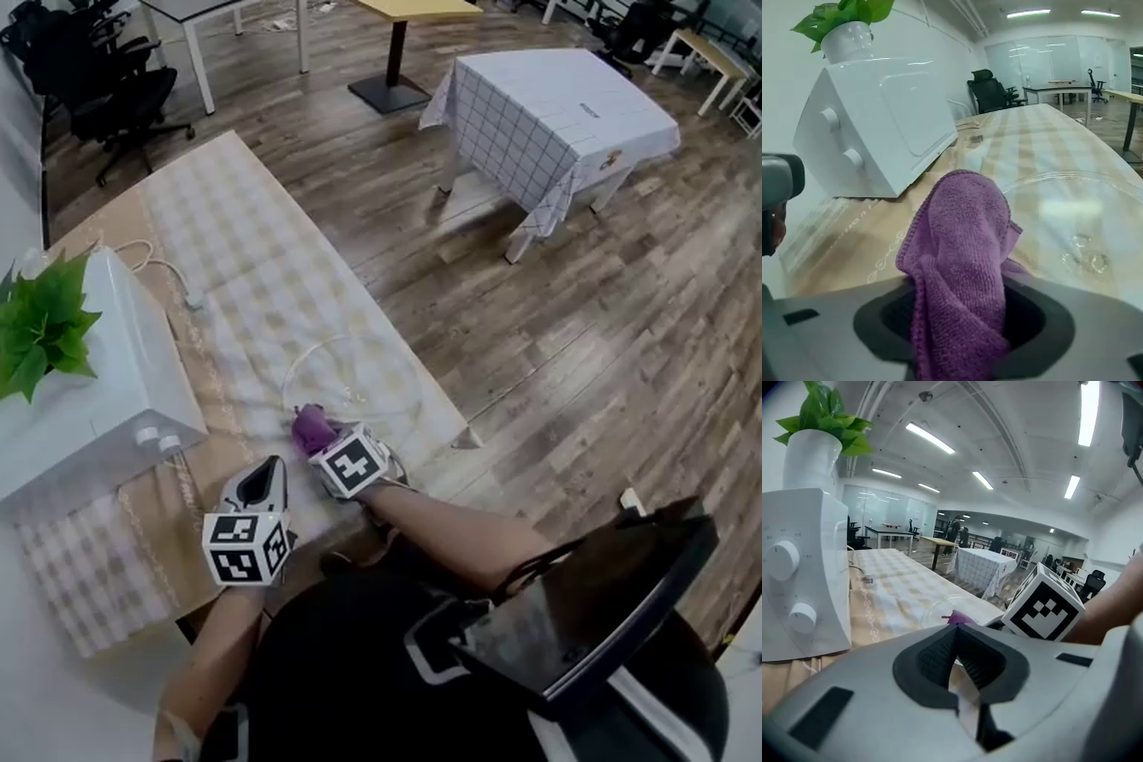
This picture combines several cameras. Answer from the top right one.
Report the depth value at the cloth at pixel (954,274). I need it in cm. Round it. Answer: 6 centimetres
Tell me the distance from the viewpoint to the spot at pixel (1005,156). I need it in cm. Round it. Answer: 28 centimetres
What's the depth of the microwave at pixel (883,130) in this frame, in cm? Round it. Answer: 23 centimetres
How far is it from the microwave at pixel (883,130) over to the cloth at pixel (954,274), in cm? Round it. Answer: 25 centimetres
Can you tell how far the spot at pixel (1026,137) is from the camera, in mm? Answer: 333 millimetres
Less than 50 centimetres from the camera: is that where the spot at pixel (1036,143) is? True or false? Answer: true
